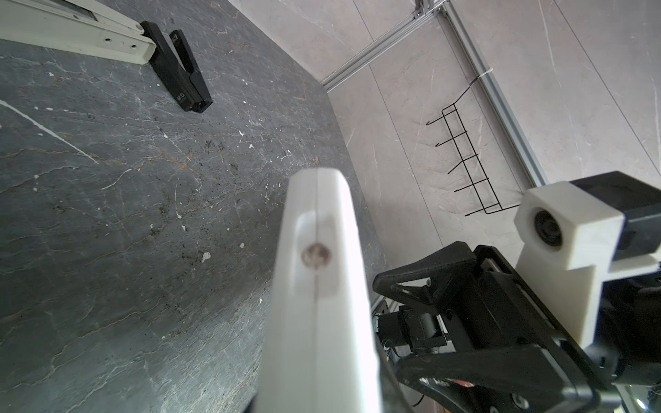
Can you tell me whether point <470, 51> or point <245, 250> is closer to the camera? -> Point <245, 250> is closest.
Estimate, in the real 3D scene, the distance from point <245, 250> to point <166, 75>. -> I'd say 0.231 metres.
Tell me how far it is between point <470, 51> and point <69, 228>. -> approx 0.939 metres
How far from the camera would you say point <69, 228> is? -> It's about 0.182 metres away.
At what distance from the camera does point <589, 49> appear? -> 0.609 metres or so.
Less than 0.6 metres between the lens and point <166, 75>? -> Yes
Distance between point <589, 49> and point <444, 63> please -> 0.347 metres
Is point <444, 63> farther from the camera than point <76, 335>, or is it the other way around? -> Point <444, 63> is further away.
